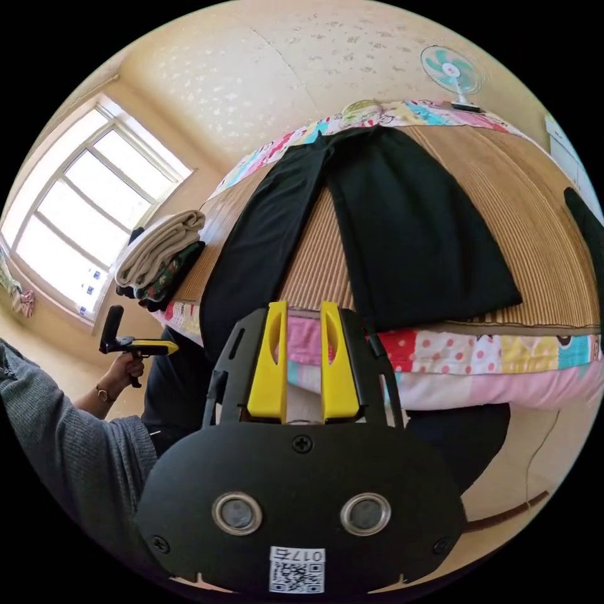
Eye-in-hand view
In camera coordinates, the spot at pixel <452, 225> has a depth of 187 millimeters.
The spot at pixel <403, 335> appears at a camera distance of 179 millimeters.
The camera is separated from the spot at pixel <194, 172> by 1291 millimeters.
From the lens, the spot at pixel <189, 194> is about 1332 millimeters away.
